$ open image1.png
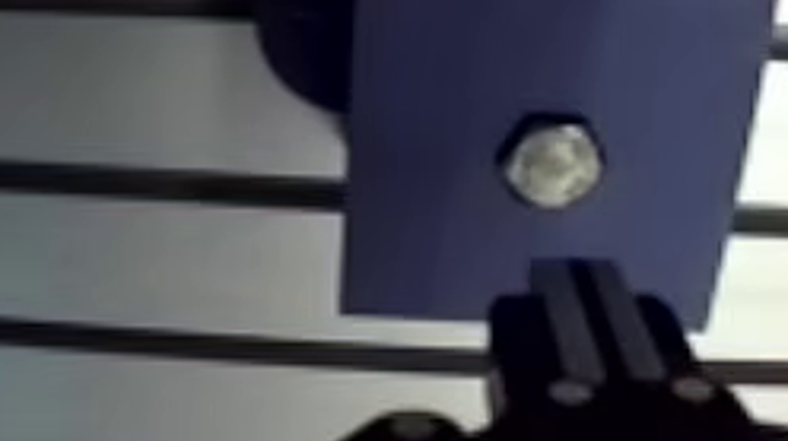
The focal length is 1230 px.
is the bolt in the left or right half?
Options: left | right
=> right
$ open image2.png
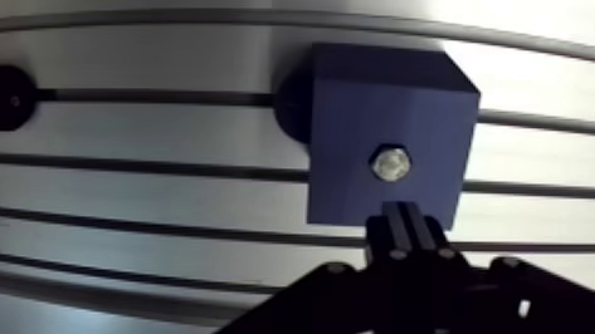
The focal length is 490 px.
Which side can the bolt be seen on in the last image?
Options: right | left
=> right
